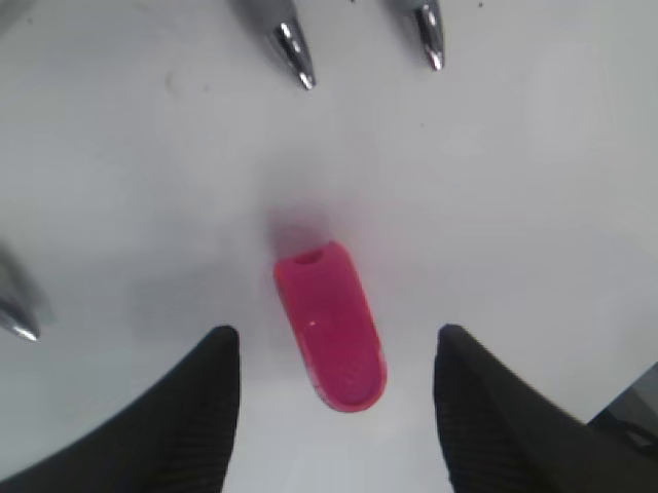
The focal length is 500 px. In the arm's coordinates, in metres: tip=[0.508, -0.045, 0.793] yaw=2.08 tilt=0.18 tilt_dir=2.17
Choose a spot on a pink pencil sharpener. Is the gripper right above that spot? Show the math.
Pink pencil sharpener: at (331, 324)
Where the gripper would land: (339, 362)
Offset right in the picture ≈ -0.002 m
Offset up in the picture ≈ 0.010 m
Picture right, in the arm's axes = (cos(yaw), sin(yaw)) = (cos(2.08), sin(2.08)) = (-0.487, 0.873)
Picture up, in the arm's axes = (-sin(yaw), cos(yaw)) = (-0.873, -0.487)
Move = offset right × picture right + offset up × picture up = -0.002 × (-0.487, 0.873) + 0.010 × (-0.873, -0.487) = (-0.008, -0.007) m
Target = tip + move = (0.508, -0.045) + (-0.008, -0.007) = (0.500, -0.052) m
Distance to move = √((-0.008)² + (-0.007)²) = 0.011 m
Lined up (within 0.02 m)? 0.011 < 0.02, so yes
